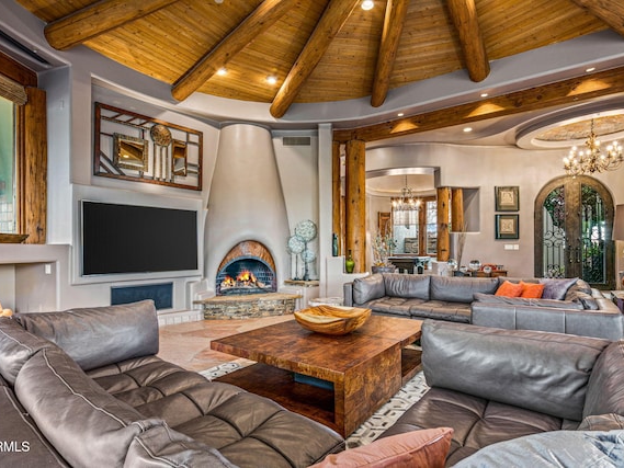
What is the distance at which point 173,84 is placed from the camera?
5411 mm

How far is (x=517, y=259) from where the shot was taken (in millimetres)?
8499

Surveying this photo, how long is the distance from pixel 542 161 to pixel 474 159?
1.39 m

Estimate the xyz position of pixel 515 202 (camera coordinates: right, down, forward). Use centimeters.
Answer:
(461, -72, 851)

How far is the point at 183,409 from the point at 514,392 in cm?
155

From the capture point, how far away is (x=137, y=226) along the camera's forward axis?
501 cm

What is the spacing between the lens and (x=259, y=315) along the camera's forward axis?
234 inches

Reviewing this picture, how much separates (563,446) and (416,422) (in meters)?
0.96

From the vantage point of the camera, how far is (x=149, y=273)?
5200mm

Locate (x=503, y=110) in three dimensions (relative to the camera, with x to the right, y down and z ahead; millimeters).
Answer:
(2786, -1803, 5459)

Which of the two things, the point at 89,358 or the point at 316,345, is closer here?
the point at 89,358

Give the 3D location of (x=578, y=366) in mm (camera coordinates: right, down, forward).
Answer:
(1167, 583, 1656)

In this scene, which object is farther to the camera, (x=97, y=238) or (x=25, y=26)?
(x=97, y=238)

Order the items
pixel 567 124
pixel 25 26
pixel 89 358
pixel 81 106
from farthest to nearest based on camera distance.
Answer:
pixel 567 124
pixel 81 106
pixel 25 26
pixel 89 358

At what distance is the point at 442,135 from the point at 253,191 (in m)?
4.20

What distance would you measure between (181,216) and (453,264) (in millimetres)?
5166

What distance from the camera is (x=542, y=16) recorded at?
4.46 metres

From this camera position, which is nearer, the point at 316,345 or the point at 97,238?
the point at 316,345

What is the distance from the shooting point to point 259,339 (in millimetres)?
2804

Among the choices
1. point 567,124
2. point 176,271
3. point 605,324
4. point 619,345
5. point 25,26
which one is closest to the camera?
point 619,345

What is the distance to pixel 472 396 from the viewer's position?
1.88 m

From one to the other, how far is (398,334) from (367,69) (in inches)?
173

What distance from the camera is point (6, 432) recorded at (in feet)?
3.04
